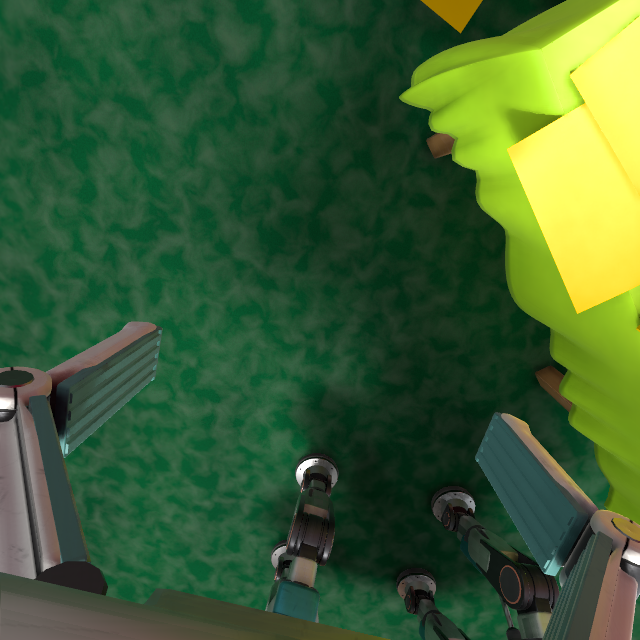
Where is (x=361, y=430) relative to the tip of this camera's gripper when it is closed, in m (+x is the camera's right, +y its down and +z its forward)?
(0.089, 0.211, 0.691)

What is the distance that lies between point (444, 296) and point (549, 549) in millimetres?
675

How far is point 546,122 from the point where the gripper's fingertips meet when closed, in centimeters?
26.9

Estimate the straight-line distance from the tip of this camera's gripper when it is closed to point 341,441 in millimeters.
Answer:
743

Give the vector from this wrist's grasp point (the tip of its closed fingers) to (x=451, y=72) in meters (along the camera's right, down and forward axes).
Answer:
(0.110, -0.243, 0.165)

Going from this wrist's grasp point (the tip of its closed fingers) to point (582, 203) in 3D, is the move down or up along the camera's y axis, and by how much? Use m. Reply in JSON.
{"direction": "up", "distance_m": 0.118}

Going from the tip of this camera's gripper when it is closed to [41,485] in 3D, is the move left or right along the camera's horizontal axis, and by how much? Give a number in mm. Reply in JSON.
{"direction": "left", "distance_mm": 56}

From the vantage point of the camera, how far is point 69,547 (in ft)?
0.216

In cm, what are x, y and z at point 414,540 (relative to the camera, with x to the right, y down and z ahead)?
(23.0, 53.7, 95.2)

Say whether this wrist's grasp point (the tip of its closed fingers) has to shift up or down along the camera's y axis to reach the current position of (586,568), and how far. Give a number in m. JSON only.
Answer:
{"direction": "down", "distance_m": 0.027}

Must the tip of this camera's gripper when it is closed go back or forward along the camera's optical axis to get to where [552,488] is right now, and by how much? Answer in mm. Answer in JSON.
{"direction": "back", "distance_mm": 45}

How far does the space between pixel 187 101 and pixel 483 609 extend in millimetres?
1345

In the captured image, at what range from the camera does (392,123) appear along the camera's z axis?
0.670 meters

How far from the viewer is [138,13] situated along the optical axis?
63.3cm

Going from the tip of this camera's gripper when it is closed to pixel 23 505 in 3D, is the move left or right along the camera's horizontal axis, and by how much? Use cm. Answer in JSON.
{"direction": "left", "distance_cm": 6.0}

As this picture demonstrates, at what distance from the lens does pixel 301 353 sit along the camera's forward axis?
80.9 centimetres

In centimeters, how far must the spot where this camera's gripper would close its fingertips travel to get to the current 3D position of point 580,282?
25.5

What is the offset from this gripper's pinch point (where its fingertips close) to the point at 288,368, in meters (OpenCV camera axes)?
(-0.068, 0.070, 0.651)

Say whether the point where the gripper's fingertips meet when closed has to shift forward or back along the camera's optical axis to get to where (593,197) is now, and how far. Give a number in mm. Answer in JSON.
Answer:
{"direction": "forward", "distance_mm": 118}

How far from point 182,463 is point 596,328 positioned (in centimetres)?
85.3
